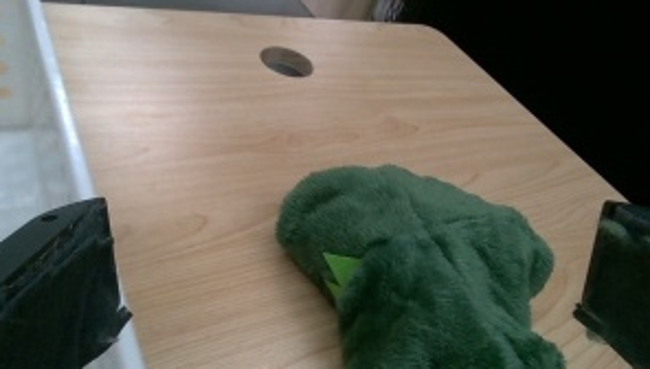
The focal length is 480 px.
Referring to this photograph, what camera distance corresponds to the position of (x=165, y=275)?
0.238 m

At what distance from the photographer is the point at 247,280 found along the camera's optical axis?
0.252 m

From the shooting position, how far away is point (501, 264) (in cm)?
23.1

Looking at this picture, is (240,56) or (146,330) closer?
(146,330)

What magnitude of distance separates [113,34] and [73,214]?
1.152 ft

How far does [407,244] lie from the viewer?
225 mm

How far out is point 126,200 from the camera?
26.4 centimetres

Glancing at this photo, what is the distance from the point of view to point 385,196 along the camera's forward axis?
0.805ft

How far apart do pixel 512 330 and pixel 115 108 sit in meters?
0.274

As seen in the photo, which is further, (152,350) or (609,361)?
(609,361)

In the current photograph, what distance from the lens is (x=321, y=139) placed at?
0.366 metres

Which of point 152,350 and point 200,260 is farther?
point 200,260

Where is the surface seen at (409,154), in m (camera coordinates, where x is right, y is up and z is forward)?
(0.067, 0.023, 0.389)

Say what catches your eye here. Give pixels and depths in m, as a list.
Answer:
- basket wall (66, 139): 0.170 m
- plush toy (424, 284): 0.209 m

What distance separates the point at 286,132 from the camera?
35.8 centimetres

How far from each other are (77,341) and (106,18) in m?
0.386

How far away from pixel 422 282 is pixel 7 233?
19.9 cm

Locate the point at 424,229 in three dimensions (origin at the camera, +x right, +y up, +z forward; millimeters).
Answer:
(48, -22, 232)
